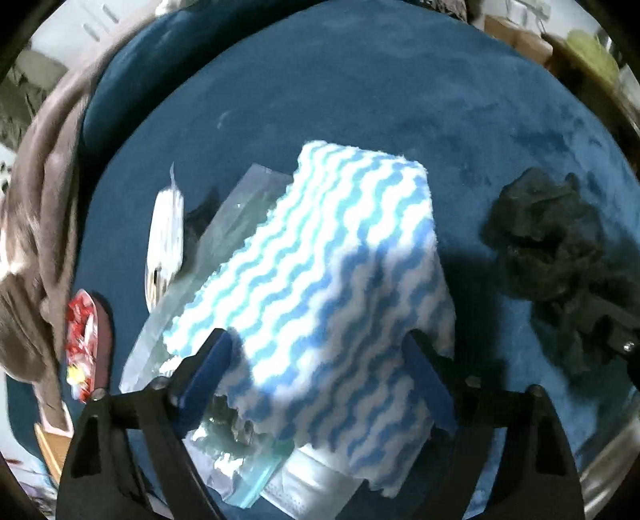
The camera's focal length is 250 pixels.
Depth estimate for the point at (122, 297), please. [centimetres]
19.2 cm

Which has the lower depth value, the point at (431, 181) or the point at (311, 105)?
The point at (431, 181)

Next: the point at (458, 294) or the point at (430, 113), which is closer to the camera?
The point at (458, 294)

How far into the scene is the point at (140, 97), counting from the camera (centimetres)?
28.2 cm

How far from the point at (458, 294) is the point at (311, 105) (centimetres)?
19.1 cm

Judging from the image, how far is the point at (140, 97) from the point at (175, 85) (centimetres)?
7.3 cm

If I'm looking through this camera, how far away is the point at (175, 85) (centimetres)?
30.9 cm

